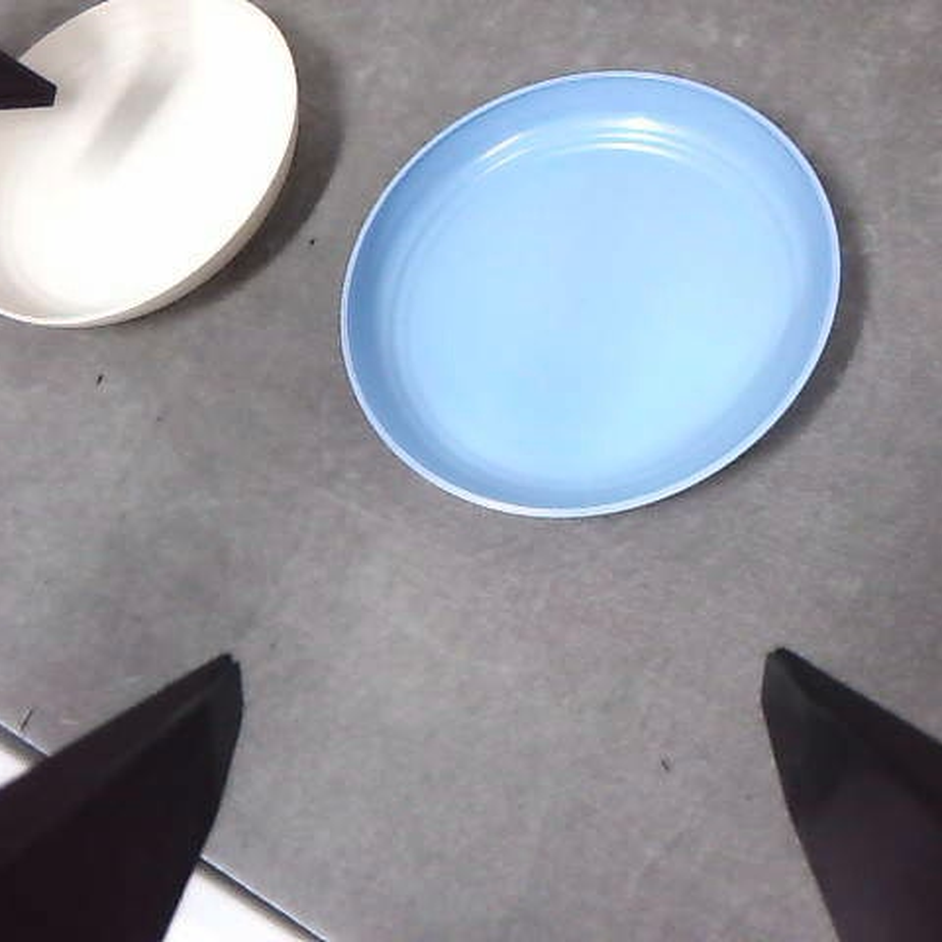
[INFO] the blue plate at [593, 285] width across: 19.8 cm
[INFO] less depth (the white plate at [91, 207] vs the blue plate at [593, 285]): The blue plate
[INFO] d(the blue plate at [593, 285], the white plate at [91, 207]): 26.9 cm
